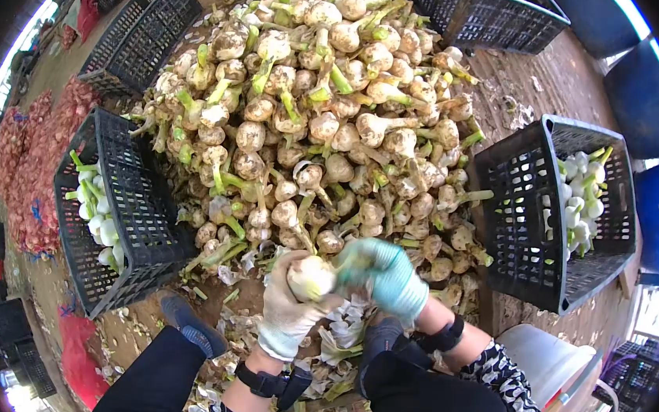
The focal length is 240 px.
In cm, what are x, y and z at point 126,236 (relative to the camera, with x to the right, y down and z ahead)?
(-36.2, 5.0, 31.6)

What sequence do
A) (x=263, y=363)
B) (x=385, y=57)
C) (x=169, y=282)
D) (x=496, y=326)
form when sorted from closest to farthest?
(x=263, y=363) < (x=385, y=57) < (x=496, y=326) < (x=169, y=282)

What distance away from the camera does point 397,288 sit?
0.251 m

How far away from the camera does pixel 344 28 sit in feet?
1.021

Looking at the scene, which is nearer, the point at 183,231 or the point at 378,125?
the point at 378,125

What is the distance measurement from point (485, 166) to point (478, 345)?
0.336m

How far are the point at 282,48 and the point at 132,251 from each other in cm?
42.0

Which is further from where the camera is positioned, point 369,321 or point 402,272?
point 369,321

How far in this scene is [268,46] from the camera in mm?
308

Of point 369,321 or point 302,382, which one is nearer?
point 302,382

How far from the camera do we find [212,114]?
1.066ft

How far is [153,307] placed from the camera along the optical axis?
51.8 cm

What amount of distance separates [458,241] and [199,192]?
584 mm

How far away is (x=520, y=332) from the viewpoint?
373mm

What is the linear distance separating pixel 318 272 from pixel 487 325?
458 mm

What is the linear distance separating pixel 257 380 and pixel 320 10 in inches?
21.64

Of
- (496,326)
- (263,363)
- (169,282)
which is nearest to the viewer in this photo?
(263,363)

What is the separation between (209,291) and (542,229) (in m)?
0.694

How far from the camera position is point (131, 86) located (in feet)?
1.614

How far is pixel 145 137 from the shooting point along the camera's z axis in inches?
20.21

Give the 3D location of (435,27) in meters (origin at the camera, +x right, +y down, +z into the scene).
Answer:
(0.279, -0.473, 0.461)

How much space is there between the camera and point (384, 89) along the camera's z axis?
362 millimetres

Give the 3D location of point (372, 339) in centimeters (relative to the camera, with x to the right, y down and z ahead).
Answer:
(9.3, 28.4, 45.2)
